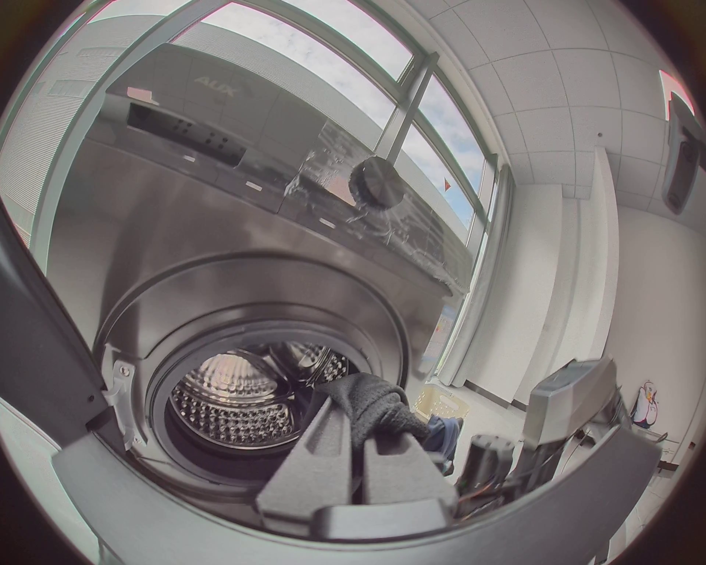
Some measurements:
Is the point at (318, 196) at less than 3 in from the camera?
No
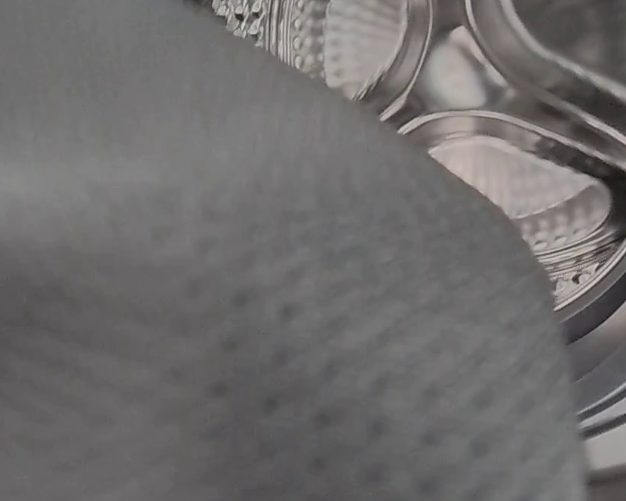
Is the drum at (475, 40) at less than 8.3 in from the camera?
No
